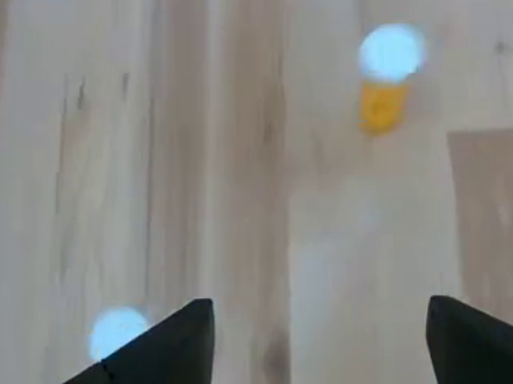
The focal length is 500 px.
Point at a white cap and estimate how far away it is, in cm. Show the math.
Pixel: (390, 50)
Edges: (359, 53), (425, 53)
Size in pixels = 425 - 359 = 66 px
Actual size ≈ 2.8 cm
Depth = focal length × actual size / size in pixels = 500 × 2.8 / 66 = 21.2 cm
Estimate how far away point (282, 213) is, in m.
0.27
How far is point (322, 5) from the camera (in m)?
0.29
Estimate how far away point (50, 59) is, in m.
0.30
